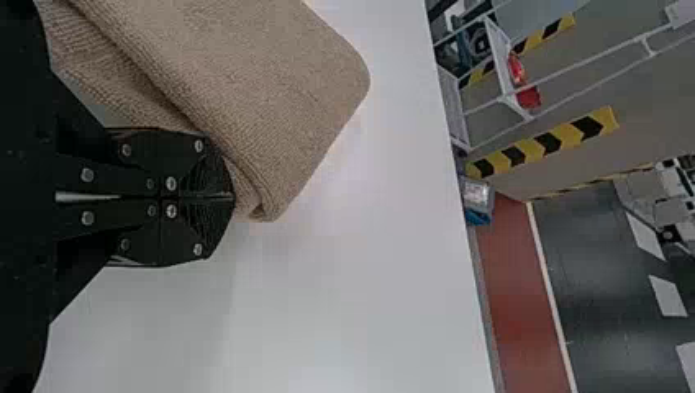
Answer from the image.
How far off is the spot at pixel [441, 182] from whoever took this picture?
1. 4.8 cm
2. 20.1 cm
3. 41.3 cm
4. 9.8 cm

3.

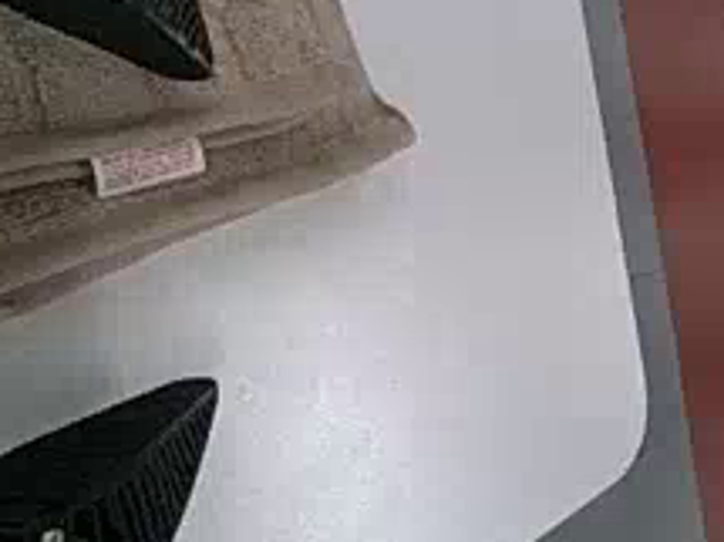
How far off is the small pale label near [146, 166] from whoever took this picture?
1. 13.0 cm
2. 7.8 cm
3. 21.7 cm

3.

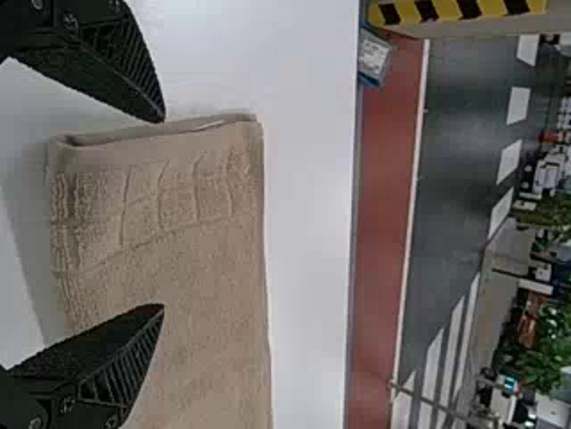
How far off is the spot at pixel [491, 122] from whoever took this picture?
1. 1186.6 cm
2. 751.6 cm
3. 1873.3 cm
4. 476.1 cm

4.

